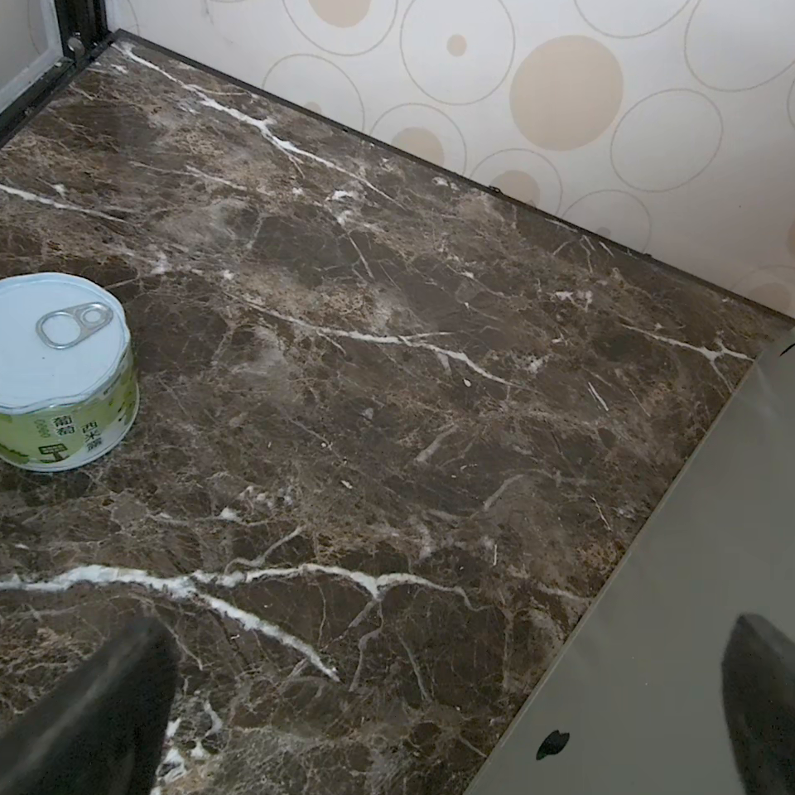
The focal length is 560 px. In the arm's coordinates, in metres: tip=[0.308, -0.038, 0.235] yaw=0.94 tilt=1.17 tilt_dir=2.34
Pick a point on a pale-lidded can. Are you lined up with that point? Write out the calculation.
Pale-lidded can: at (35, 346)
Spot straight below the gripper: (260, 756)
Gap right in the image ≈ -0.139 m
Gap up in the image ≈ 0.143 m
Image right, in the arm's axes = (cos(yaw), sin(yaw)) = (cos(0.94), sin(0.94)) = (0.590, 0.808)
Image up, in the arm's axes = (-sin(yaw), cos(yaw)) = (-0.808, 0.590)
Move = gap right × image right + gap up × image up = -0.139 × (0.590, 0.808) + 0.143 × (-0.808, 0.590) = (-0.198, -0.028) m
New position = tip + move = (0.308, -0.038) + (-0.198, -0.028) = (0.110, -0.066) m
Distance to move = √((-0.198)² + (-0.028)²) = 0.200 m
Lined up (within 0.02 m)? 0.200 ≥ 0.02, so no
